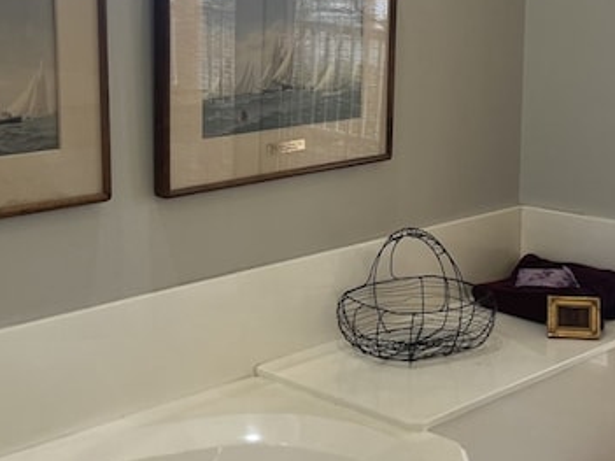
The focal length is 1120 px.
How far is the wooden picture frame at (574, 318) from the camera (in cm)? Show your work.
Edge pixels: (546, 317), (601, 317)
Physical size ≈ 14.0 cm
Apparent size = 601 - 546 = 55 px
Distance = focal length * physical size / apparent size = 1120 * 14.0 / 55 = 285.1 cm
